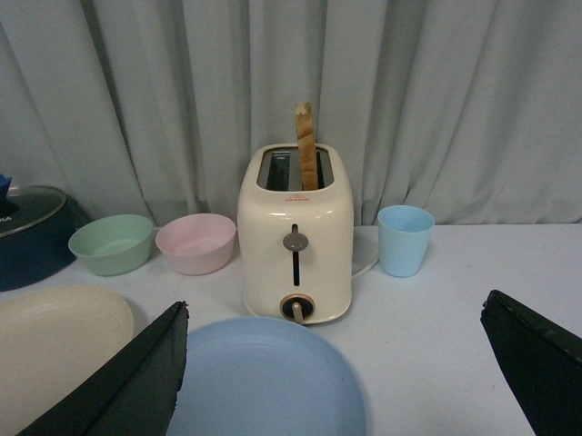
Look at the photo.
Query: Find a cream plate and give the pixel.
Result: <55, 349>
Query: The light blue plate at <265, 382> — depth? A rough figure will do.
Result: Roughly 363 mm.
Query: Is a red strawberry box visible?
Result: No
Query: Kindly provide the distance between the spot at pixel <447, 253> and the spot at pixel <292, 409>. A rough figure will do.
Result: ~348 mm
